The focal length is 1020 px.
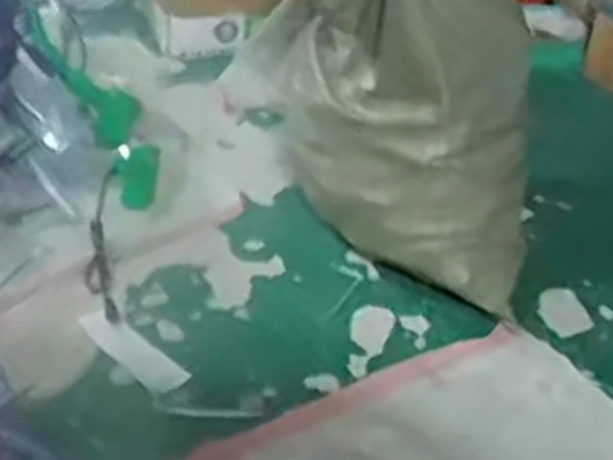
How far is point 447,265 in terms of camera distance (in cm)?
177.5

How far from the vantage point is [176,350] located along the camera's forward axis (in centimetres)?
166.9

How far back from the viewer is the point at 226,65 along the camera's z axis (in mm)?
2541

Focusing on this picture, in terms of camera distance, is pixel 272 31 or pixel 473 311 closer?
pixel 473 311

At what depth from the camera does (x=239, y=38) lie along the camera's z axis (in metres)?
2.485

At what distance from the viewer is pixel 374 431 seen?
1569mm

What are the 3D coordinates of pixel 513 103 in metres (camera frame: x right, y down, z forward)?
(0.353, -0.217, 1.722)

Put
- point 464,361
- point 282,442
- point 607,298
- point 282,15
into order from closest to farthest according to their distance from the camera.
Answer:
1. point 282,442
2. point 464,361
3. point 607,298
4. point 282,15

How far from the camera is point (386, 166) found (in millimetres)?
1724

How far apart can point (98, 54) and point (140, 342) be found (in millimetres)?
1003

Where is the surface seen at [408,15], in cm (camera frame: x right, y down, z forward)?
(15.9, -33.2, 155.4)

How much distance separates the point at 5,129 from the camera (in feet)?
5.945

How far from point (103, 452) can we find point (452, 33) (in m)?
0.815

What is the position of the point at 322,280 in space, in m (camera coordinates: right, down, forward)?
(0.030, 0.089, 1.842)

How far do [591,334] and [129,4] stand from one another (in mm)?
1531

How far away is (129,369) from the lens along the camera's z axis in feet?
5.303

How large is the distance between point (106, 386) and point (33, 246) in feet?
1.366

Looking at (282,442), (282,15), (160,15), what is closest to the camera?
(282,442)

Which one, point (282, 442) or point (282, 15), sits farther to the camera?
point (282, 15)

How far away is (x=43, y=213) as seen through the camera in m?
1.895

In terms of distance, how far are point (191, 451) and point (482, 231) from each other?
639 millimetres

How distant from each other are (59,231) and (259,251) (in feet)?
1.240

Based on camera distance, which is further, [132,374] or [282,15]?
[282,15]
